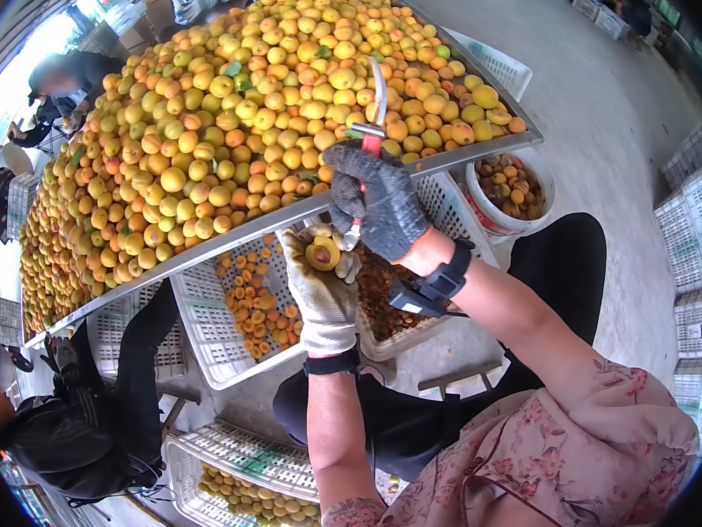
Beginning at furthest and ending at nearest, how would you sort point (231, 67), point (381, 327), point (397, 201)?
point (381, 327), point (231, 67), point (397, 201)

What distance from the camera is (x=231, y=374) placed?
0.635 meters

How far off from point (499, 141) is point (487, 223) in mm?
296

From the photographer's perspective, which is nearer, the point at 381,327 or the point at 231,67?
the point at 231,67

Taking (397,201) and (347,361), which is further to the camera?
(347,361)

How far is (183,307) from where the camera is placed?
603 millimetres

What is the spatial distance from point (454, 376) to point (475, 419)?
394mm

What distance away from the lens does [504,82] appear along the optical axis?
76.8 centimetres

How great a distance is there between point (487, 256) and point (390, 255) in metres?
0.401

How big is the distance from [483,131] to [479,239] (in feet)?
0.827

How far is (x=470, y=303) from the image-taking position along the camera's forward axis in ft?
0.896

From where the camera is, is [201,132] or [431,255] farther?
[201,132]

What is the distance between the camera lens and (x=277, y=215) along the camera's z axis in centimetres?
41.4

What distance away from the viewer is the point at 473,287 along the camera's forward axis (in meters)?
0.259

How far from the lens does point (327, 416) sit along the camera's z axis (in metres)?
0.290

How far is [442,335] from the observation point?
76.2 cm

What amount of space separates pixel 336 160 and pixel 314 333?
0.185m

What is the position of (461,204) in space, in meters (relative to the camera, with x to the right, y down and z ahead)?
(0.256, -0.134, 0.579)

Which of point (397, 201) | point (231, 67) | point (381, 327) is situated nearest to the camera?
point (397, 201)

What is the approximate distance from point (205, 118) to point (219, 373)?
1.956ft

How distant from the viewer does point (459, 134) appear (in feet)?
1.338

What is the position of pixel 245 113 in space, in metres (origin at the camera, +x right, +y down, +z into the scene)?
(-0.200, -0.282, 0.425)

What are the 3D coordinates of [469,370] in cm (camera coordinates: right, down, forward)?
(36.2, 33.0, 72.2)
